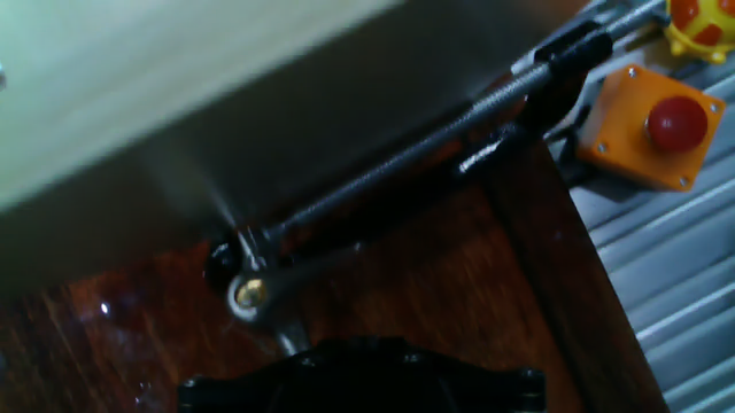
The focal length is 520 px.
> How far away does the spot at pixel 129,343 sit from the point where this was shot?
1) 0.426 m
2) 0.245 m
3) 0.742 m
1)
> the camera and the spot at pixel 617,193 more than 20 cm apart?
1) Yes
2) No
1)
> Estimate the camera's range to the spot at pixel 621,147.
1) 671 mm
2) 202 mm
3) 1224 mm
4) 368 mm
4)
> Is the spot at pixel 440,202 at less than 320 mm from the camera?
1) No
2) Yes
1)
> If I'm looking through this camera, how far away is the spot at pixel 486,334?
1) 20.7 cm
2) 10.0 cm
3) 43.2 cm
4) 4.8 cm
3)
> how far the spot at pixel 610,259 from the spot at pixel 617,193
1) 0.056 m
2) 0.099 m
1)
